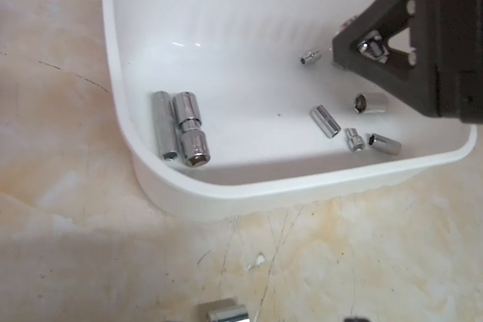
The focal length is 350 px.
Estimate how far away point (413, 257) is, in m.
0.25
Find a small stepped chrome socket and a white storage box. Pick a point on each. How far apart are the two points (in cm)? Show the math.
Small stepped chrome socket: at (183, 102), depth: about 23.2 cm
White storage box: at (211, 27), depth: about 27.1 cm
Difference across the image: about 6.0 cm
Depth difference = 27.1 - 23.2 = 3.9 cm
Total distance = sqrt(difference across the image^2 + depth difference^2) = sqrt(6.0^2 + 3.9^2) = 7.2 cm
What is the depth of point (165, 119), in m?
0.23
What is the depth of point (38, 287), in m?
0.17
